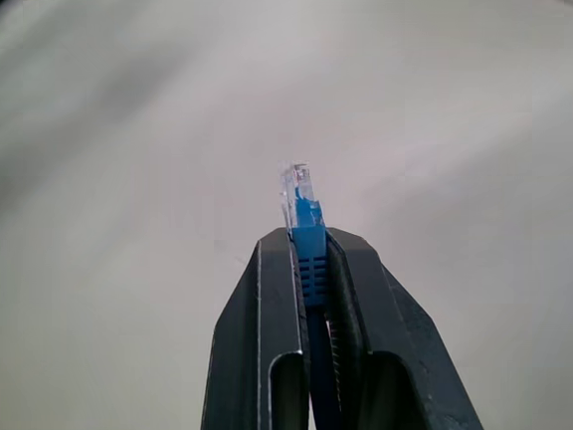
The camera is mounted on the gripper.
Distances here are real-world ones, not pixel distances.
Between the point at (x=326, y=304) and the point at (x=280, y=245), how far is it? roughly 15 mm
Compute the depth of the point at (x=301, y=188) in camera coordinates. roughly 95 mm
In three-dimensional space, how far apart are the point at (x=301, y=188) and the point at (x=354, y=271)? roughly 29 mm
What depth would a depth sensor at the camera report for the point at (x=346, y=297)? roughly 69 mm
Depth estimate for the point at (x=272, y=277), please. roughly 72 mm
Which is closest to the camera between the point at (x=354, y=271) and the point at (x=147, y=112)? the point at (x=354, y=271)
